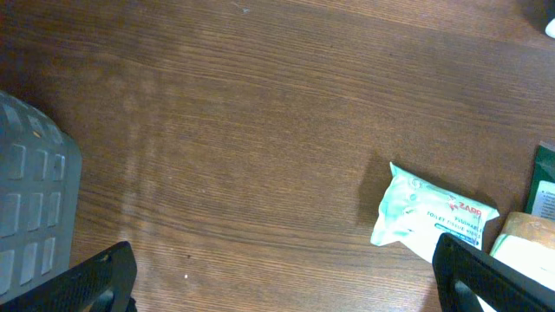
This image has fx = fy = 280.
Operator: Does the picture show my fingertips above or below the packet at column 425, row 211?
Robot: below
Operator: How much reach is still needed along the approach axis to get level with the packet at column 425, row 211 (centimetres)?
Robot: 14.5 cm
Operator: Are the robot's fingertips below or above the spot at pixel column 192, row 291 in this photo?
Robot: above
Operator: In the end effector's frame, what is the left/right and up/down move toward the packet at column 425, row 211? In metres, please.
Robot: 0.140 m to the right, then 0.092 m down
